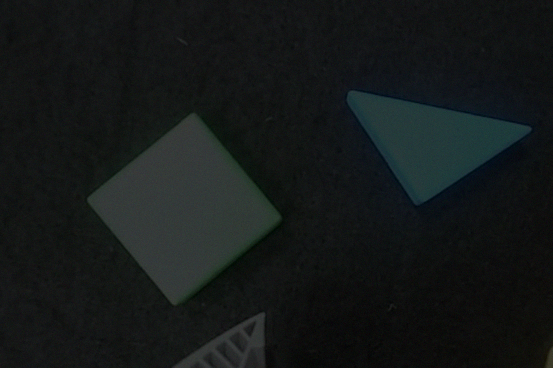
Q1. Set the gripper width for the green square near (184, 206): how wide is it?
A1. 35 mm

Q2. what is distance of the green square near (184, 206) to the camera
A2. 131 mm

